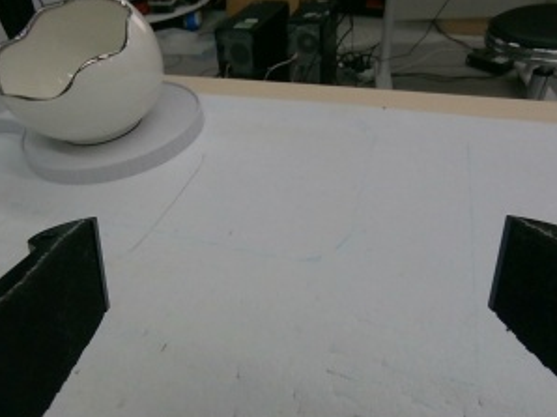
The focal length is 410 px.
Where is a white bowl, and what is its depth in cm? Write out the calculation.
Position in the image: (77, 103)
Endpoints: (24, 124), (142, 18)
Apparent size = sqrt((142 - 24)^2 + (124 - 18)^2) = 159 px
Real size: about 12.4 cm
Distance = focal length * real size / apparent size = 410 * 12.4 / 159 = 32.0 cm
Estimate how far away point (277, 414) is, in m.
0.180
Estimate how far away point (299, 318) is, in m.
0.215
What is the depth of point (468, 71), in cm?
185.3
